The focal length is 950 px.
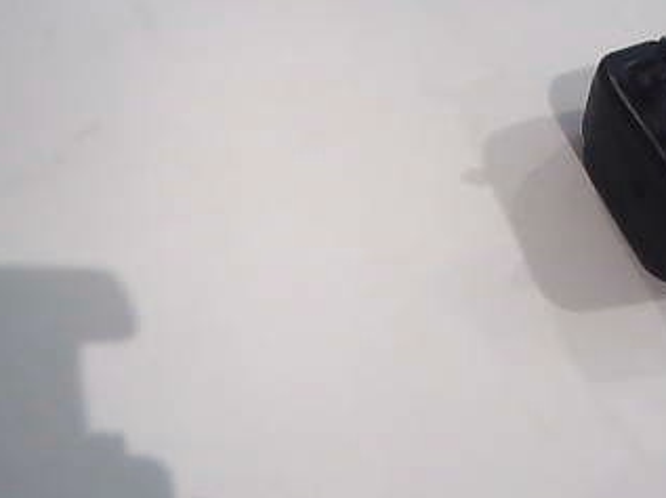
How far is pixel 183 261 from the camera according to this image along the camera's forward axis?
0.37 m

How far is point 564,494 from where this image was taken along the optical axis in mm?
308

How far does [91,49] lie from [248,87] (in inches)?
3.13

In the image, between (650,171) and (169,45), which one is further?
(169,45)

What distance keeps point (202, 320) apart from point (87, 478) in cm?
7.4

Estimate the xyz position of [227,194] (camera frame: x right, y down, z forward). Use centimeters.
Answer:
(-4.4, -2.3, 39.6)

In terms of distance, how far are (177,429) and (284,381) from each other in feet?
0.14

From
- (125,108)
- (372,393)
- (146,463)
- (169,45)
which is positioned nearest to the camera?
(146,463)

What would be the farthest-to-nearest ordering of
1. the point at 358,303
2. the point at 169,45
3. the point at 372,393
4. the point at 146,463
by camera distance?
the point at 169,45 > the point at 358,303 > the point at 372,393 > the point at 146,463

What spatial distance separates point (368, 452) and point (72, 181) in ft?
0.57

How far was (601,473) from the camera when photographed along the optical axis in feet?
1.03

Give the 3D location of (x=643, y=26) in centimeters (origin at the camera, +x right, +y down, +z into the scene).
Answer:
(15.4, -11.0, 48.8)

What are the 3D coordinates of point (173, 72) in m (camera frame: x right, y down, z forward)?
(-0.074, -0.082, 0.448)

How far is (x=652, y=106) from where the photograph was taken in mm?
381

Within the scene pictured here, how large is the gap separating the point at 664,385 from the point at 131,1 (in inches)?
12.34

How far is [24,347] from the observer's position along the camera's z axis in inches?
13.31

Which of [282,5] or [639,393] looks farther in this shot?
[282,5]

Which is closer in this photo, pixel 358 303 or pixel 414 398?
pixel 414 398

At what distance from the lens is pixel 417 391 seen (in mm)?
333

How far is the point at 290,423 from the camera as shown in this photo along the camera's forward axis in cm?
32.2

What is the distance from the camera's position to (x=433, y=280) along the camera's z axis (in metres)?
0.37

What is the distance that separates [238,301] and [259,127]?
0.10 m

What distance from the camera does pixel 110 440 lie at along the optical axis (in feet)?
1.03
